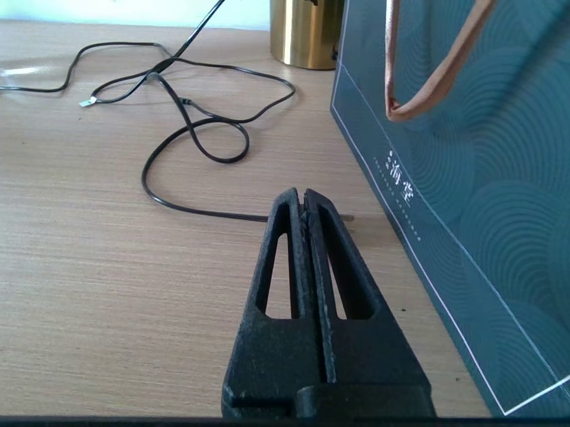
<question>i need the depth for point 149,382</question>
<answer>22.0 cm.</answer>
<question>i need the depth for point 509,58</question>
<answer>16.9 cm.</answer>
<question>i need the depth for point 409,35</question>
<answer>24.2 cm.</answer>
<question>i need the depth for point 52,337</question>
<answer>23.6 cm.</answer>
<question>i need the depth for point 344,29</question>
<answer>35.0 cm.</answer>
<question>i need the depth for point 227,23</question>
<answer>57.7 cm.</answer>
